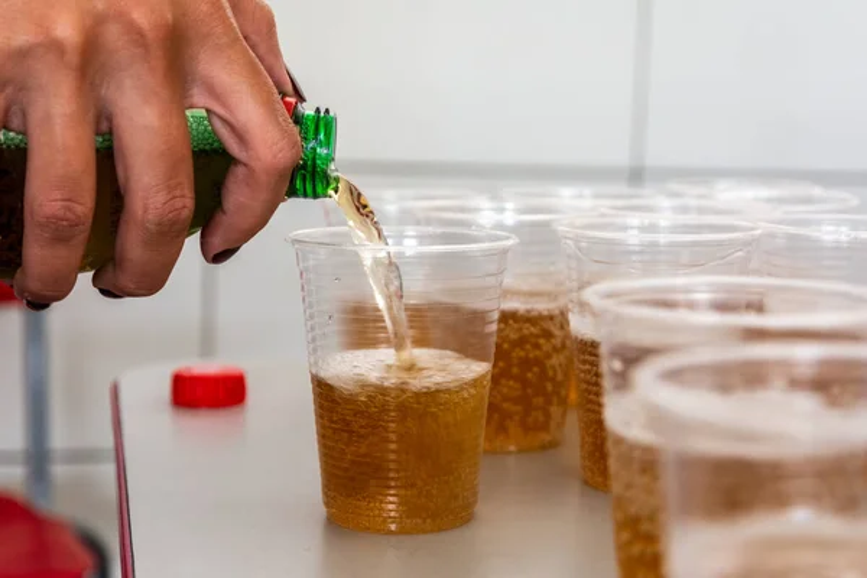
- What is the length of the ribbed plastic cup near column 392, row 400 at its widest or tallest, whichever is longer?
a: 94 millimetres
b: 57 millimetres
- a
- Estimate the physical length of the red bottle cap from the picture.
a: 29 millimetres
b: 18 millimetres
- a
- Along its longest axis, how long is the plastic cup rim near column 350, row 246?
a: 72 millimetres
b: 134 millimetres
- a
- Next: overall length of the bottle neck.
a: 41 millimetres
b: 60 millimetres
c: 88 millimetres
d: 28 millimetres
- d
- how far away is the plastic cup rim near column 350, row 246 from the camera in this shot
a: 1228 millimetres
b: 562 millimetres
- b
